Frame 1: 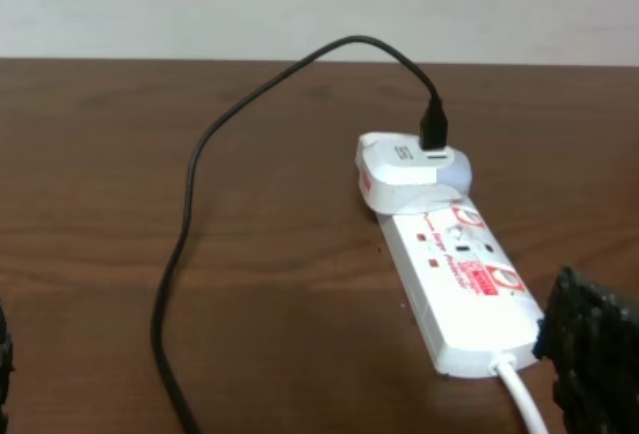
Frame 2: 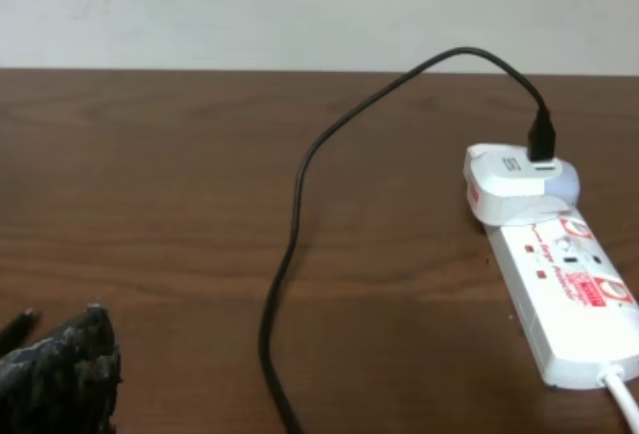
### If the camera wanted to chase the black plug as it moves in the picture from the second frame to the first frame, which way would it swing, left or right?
left

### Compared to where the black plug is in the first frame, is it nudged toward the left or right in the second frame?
right

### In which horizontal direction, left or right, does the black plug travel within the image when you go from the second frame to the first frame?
left

